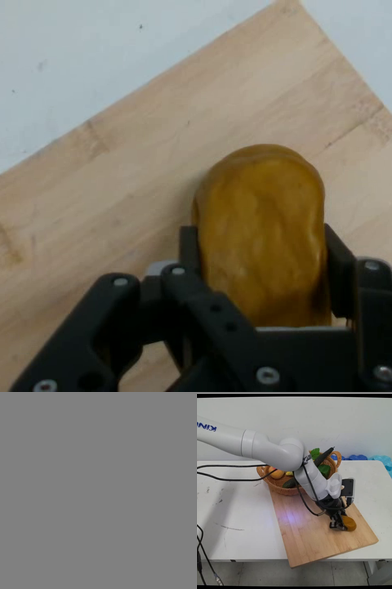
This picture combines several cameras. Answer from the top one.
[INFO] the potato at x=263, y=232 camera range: 17.0cm
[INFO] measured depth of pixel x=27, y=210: 20.9cm
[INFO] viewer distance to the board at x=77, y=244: 20.5cm
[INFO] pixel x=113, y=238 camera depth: 20.5cm
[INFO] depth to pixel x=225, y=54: 22.2cm
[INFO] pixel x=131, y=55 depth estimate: 25.7cm
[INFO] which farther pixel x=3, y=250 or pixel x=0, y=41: pixel x=0, y=41
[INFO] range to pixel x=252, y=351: 10.2cm
